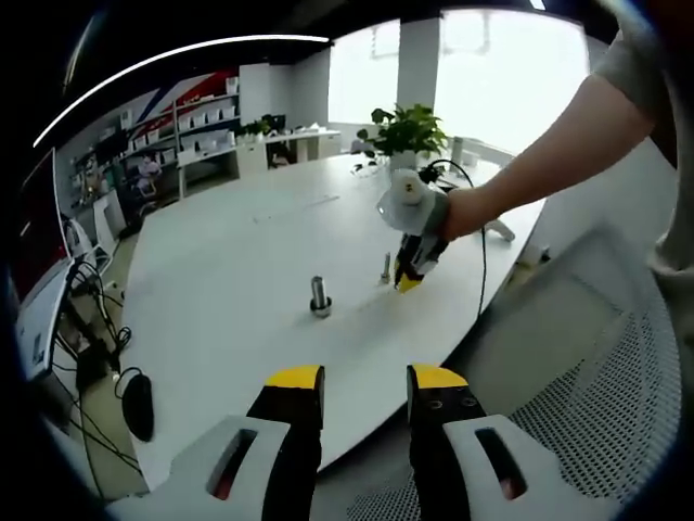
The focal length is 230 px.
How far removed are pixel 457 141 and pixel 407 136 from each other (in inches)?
15.53

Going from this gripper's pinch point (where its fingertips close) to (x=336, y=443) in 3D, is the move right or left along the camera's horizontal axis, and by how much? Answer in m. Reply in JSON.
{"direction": "left", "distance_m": 0.028}

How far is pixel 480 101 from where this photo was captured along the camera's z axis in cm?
184.0

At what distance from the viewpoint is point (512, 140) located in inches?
72.34

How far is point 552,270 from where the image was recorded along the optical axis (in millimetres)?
280

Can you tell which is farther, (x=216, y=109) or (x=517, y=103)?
(x=216, y=109)

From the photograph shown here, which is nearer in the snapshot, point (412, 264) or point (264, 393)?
point (264, 393)

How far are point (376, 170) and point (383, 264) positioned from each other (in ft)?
2.522

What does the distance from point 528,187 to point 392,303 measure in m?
0.280

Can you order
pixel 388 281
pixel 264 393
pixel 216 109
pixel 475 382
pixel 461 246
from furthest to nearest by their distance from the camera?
1. pixel 216 109
2. pixel 461 246
3. pixel 388 281
4. pixel 475 382
5. pixel 264 393

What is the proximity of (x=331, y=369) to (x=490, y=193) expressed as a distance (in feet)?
1.014

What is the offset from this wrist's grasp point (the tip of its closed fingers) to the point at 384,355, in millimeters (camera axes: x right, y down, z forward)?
(33, 78, 182)

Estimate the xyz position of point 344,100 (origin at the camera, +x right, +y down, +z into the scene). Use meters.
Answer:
(-0.326, -2.869, 3.276)

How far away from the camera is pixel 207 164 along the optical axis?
366.1 centimetres

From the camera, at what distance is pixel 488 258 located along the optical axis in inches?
19.94

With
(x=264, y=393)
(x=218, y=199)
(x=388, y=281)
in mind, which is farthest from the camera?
(x=218, y=199)

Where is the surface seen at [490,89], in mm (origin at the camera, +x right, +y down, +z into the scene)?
(1405, -1920, 1678)

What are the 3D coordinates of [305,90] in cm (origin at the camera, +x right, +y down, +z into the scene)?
(-121.8, -366.6, 372.5)

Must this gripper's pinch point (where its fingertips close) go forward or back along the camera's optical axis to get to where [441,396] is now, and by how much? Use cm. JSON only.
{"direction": "back", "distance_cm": 4.9}

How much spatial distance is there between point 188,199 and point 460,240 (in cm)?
115.1

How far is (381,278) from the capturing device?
43.7 centimetres

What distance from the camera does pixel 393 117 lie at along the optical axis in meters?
0.886

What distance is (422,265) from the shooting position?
1.064 feet

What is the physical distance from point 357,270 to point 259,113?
528.7 cm

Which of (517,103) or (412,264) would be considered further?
(517,103)

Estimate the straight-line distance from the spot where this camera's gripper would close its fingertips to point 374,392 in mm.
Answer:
178

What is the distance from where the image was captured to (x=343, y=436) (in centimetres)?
21.1
